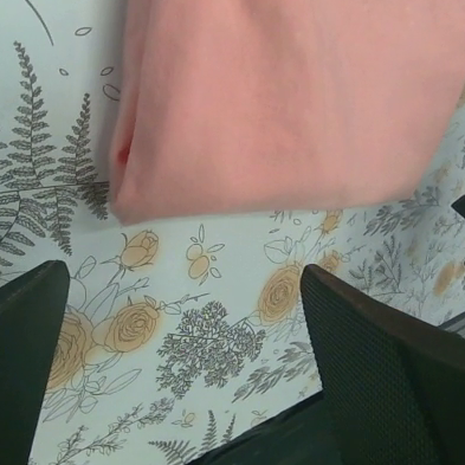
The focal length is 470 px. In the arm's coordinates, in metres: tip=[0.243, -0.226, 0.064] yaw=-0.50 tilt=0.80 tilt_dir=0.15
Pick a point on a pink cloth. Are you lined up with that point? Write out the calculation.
Pink cloth: pixel (297, 58)
Where the gripper would land if lowered vertically: (103, 222)
Offset right in the image ≈ 0.060 m
Offset up in the image ≈ 0.061 m
Image right, in the arm's axes = (cos(yaw), sin(yaw)) = (cos(-0.50), sin(-0.50)) = (0.878, -0.479)
Image up, in the arm's axes = (-sin(yaw), cos(yaw)) = (0.479, 0.878)
Move = offset right * image right + offset up * image up = 0.060 * (0.878, -0.479) + 0.061 * (0.479, 0.878) = (0.082, 0.025) m
Target = tip + move = (0.243, -0.226) + (0.082, 0.025) = (0.325, -0.201) m
Distance to move = sqrt(0.082^2 + 0.025^2) = 0.086 m
Lined up (within 0.02 m)? 0.086 >= 0.02, so no
